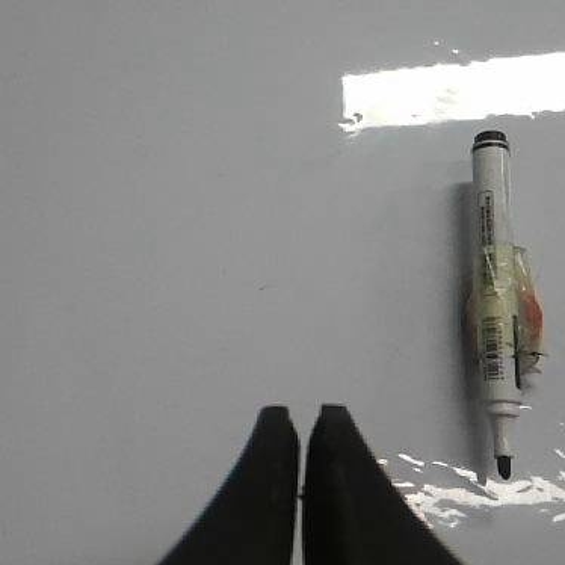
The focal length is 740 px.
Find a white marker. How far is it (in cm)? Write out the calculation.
Position in the image: (494, 277)
Edge pixels: (492, 132), (499, 471)
Apparent span = √((499 − 492)² + (471 − 132)²) = 339 px
Real span ≈ 13.3 cm
Distance from the camera = focal length × real span ÷ apparent span = 740 × 13.3 ÷ 339 = 29.0 cm
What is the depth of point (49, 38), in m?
0.350
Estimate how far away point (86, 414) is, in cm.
29.3
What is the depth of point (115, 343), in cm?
30.2
